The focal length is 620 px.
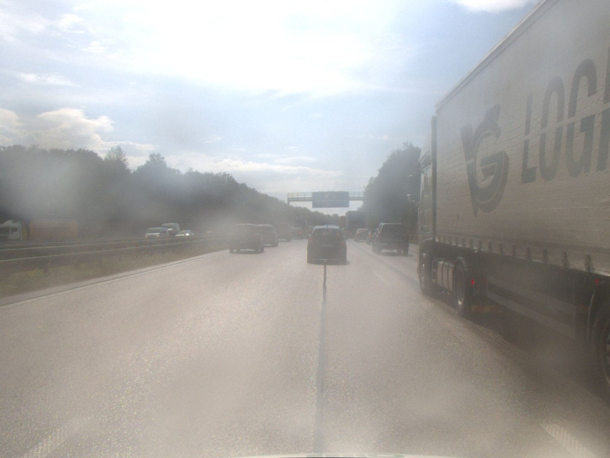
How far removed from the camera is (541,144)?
6.97 meters

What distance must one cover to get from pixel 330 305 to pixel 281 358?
5.00 metres

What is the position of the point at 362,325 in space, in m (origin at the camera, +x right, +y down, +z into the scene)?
(0.94, 1.49, 9.96)

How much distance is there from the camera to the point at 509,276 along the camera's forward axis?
334 inches

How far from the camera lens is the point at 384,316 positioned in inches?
425

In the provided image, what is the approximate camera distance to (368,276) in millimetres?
19577

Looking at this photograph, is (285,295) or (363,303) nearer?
(363,303)

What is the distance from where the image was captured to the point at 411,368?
6737 mm

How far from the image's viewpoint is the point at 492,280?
9984 millimetres

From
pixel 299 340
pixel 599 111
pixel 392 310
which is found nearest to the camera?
pixel 599 111

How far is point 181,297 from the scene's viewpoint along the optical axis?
44.7 ft

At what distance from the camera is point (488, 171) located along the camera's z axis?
9.24 m

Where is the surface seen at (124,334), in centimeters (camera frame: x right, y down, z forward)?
(-256, 143, 884)

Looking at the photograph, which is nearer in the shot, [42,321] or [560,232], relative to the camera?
[560,232]

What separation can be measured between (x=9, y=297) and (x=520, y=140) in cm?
1092

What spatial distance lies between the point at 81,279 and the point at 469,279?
36.9ft

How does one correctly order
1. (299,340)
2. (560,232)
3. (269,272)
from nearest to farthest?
(560,232) < (299,340) < (269,272)

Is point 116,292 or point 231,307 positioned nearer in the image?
point 231,307

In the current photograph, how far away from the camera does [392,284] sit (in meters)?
16.9

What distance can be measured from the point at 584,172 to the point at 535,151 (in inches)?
55.2

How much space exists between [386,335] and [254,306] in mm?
3604

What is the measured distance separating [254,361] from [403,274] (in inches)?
561

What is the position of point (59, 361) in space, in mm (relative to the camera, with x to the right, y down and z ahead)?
(-2805, 1442, 7142)
